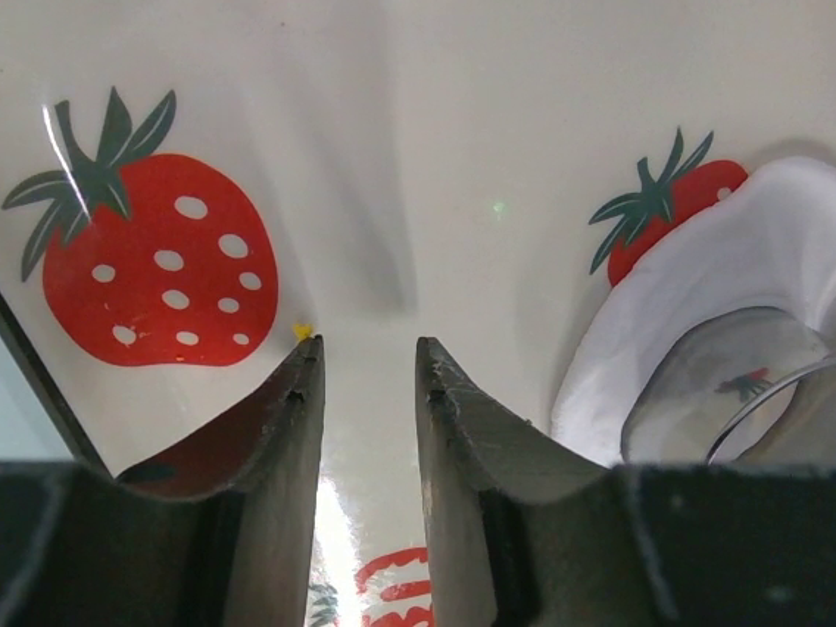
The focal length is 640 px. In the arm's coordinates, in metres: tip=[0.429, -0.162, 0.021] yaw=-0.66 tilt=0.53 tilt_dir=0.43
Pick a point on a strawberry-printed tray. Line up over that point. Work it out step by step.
Strawberry-printed tray: pixel (358, 130)
Where the gripper would land: (358, 339)
Error right in the image ≈ 0.000 m
Error up in the image ≈ 0.052 m
Image right, in the arm's axes = (cos(yaw), sin(yaw)) = (cos(-0.66), sin(-0.66)) = (0.790, -0.613)
Image up, in the arm's axes = (-sin(yaw), cos(yaw)) = (0.613, 0.790)
Move = error right × image right + error up × image up = 0.000 × (0.790, -0.613) + 0.052 × (0.613, 0.790) = (0.032, 0.041) m
New position = tip + move = (0.429, -0.162) + (0.032, 0.041) = (0.461, -0.121) m
Length of the move = √(0.032² + 0.041²) = 0.052 m
Already lined up (within 0.02 m)? 0.052 ≥ 0.02, so no
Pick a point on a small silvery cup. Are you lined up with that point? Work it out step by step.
Small silvery cup: pixel (761, 395)
Where the gripper would land: (358, 339)
Error right in the image ≈ 0.106 m
Error up in the image ≈ -0.020 m
Image right, in the arm's axes = (cos(yaw), sin(yaw)) = (cos(-0.66), sin(-0.66)) = (0.790, -0.613)
Image up, in the arm's axes = (-sin(yaw), cos(yaw)) = (0.613, 0.790)
Move = error right × image right + error up × image up = 0.106 × (0.790, -0.613) + (-0.020) × (0.613, 0.790) = (0.071, -0.081) m
New position = tip + move = (0.429, -0.162) + (0.071, -0.081) = (0.500, -0.243) m
Length of the move = √(0.071² + (-0.081)²) = 0.108 m
Lined up (within 0.02 m)? 0.108 ≥ 0.02, so no
